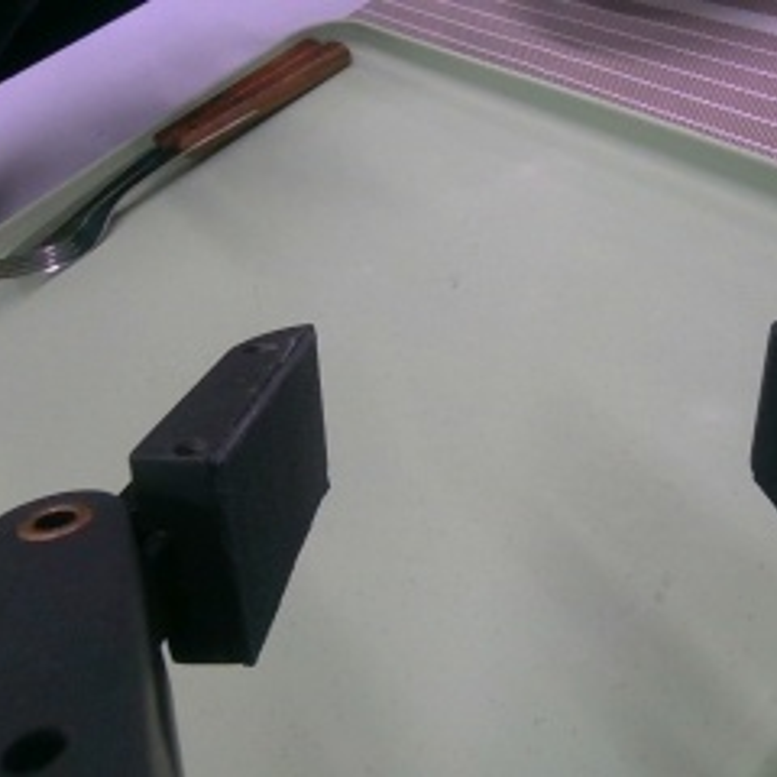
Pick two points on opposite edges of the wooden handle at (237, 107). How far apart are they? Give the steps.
Actual size ≈ 10.0 cm
Opposite edges: (174, 148), (341, 42)
Size in pixels = √((341 − 174)² + (148 − 42)²) = 198 px
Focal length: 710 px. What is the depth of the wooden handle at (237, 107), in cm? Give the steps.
Depth = focal length × actual size / size in pixels = 710 × 10.0 / 198 = 35.9 cm
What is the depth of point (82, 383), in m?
0.26
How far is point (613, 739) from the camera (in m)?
0.14
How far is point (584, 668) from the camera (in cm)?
15.5
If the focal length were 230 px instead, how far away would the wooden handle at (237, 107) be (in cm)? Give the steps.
Depth = focal length × actual size / size in pixels = 230 × 10.0 / 198 = 11.6 cm
